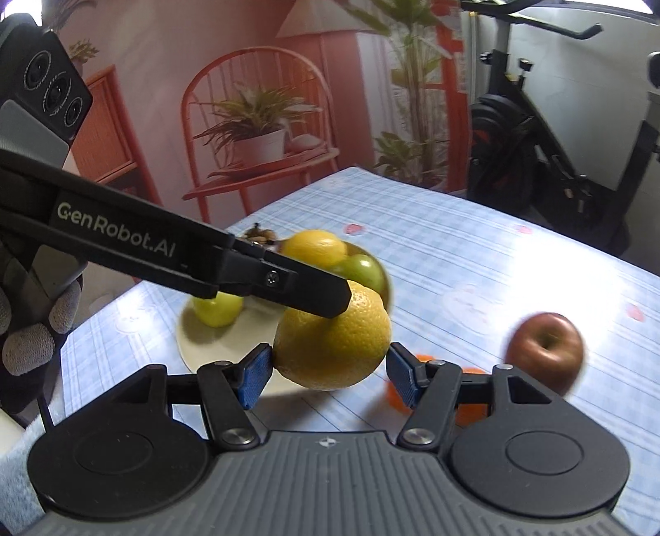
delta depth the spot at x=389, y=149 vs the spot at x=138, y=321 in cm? 58.7 cm.
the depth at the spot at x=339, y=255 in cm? Roughly 27.3 cm.
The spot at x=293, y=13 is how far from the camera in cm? 60.2 cm or so.
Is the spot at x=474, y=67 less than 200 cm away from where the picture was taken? yes
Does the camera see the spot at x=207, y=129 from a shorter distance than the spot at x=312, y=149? yes
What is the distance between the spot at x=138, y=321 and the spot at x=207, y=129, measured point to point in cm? Around 60.0 cm, point to point.
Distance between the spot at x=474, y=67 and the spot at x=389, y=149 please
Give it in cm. approx 59.8 cm
